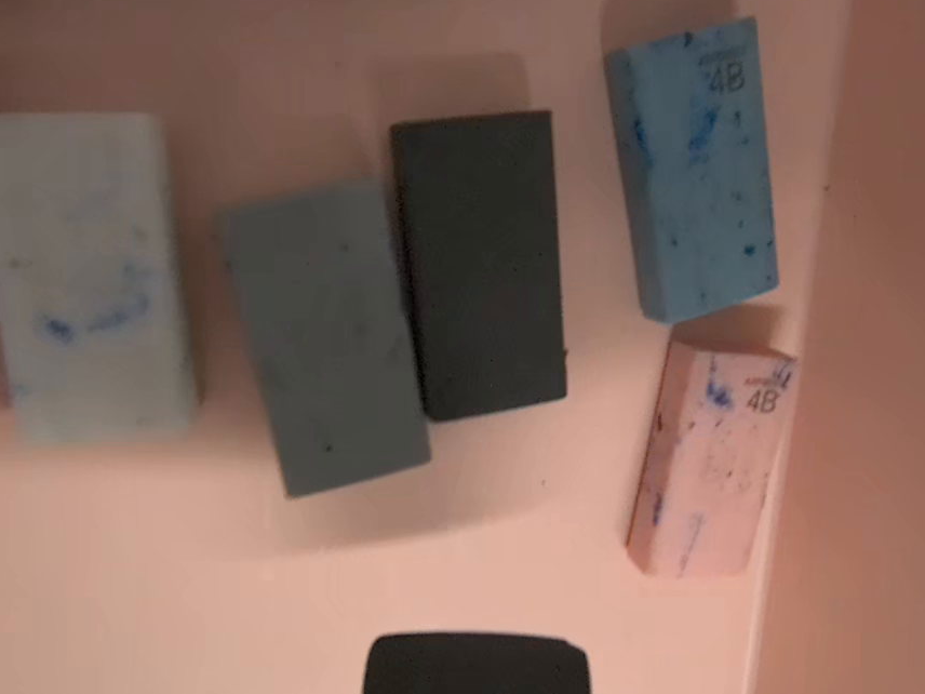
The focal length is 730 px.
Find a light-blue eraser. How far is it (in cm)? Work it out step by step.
Location: (687, 84)
Edges: (624, 183), (767, 161)
Size in the image = √((767 - 624)² + (183 - 161)²) = 145 px
Actual size ≈ 2.5 cm
Depth = focal length × actual size / size in the image = 730 × 2.5 / 145 = 12.6 cm
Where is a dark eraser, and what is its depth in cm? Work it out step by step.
Location: (471, 165)
Edges: (409, 273), (558, 259)
Size in the image = √((558 - 409)² + (273 - 259)²) = 150 px
Actual size ≈ 2.3 cm
Depth = focal length × actual size / size in the image = 730 × 2.3 / 150 = 11.2 cm
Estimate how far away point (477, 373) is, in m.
0.117
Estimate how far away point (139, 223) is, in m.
0.101
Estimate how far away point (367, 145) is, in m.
0.114
